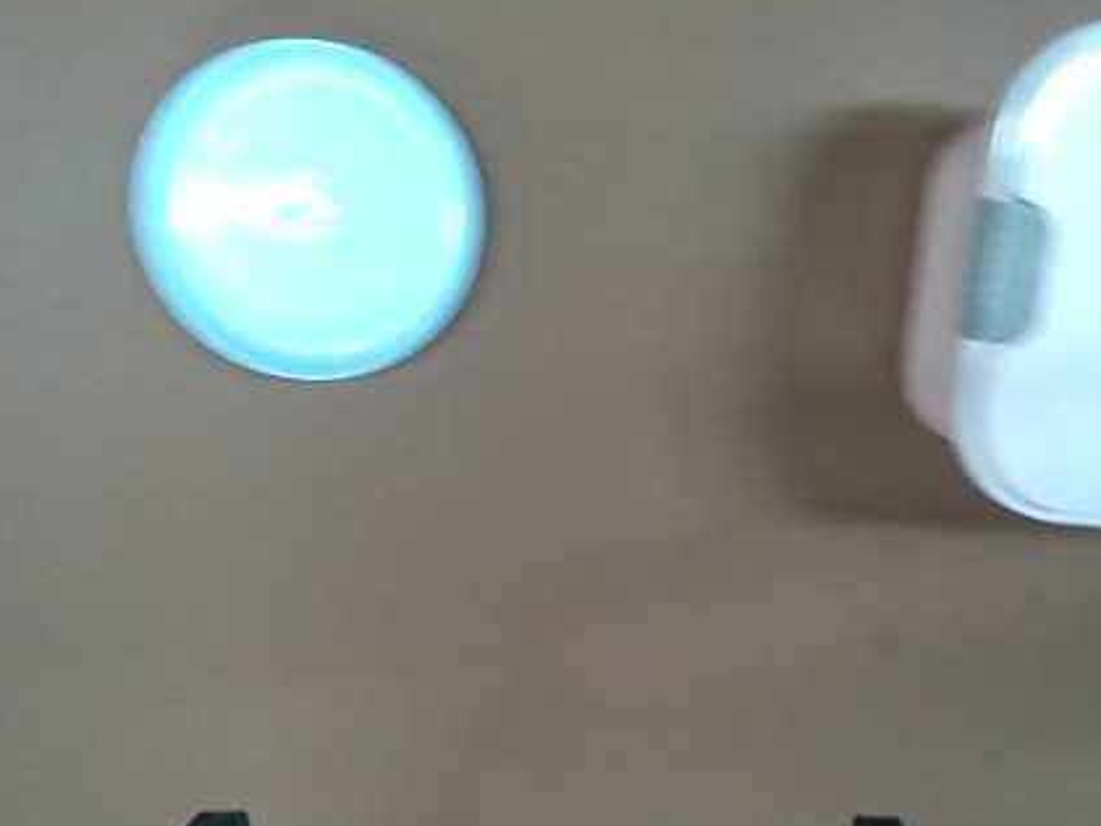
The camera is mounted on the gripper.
**Question:** Edge to edge, how wide is the light blue plate at pixel (305, 200) (centimetres)? Digits only.
**Answer:** 19.1

**Question:** Need depth of the light blue plate at pixel (305, 200) from the camera. In centimetres, please. Digits only.
**Answer:** 56.8

